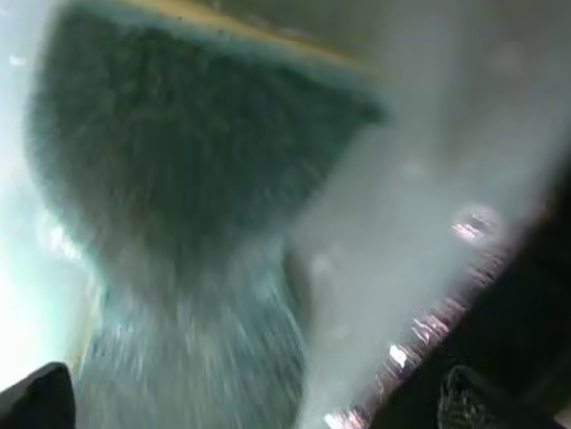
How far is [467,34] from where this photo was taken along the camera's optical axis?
0.368 ft

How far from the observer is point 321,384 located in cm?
15.3

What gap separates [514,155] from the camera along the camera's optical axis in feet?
0.410

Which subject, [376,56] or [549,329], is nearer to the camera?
[376,56]

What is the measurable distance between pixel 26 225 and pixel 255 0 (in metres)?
0.079

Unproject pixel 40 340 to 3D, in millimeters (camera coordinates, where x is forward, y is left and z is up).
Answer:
(139, 71, -37)

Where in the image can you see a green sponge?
(196, 202)

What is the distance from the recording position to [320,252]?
0.436 ft

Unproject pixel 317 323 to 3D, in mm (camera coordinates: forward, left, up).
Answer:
(143, -9, -32)

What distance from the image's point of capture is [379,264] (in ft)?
0.445

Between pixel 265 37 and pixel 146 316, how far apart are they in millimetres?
68

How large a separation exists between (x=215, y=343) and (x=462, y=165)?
0.075 m

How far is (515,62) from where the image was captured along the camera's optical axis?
11.6 cm

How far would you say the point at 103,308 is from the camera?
0.111 m

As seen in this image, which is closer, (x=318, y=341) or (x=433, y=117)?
(x=433, y=117)

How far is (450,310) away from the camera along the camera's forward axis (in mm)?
144
